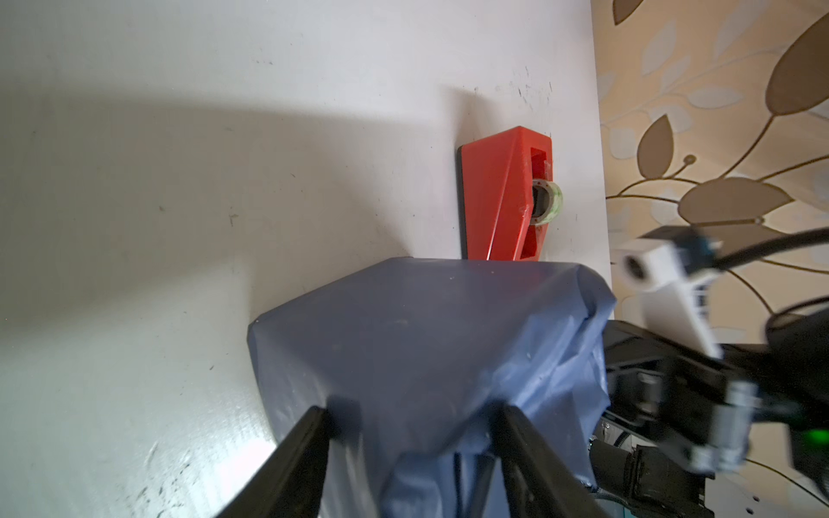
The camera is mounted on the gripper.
**Which way and how far, on each of its three axes, should the hand travel to reach the red tape dispenser at <498, 197>? Measure in centimetres. Answer in JSON. Positive means right and down and forward.**
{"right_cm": 7.3, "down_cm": -2.0, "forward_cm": 18.0}

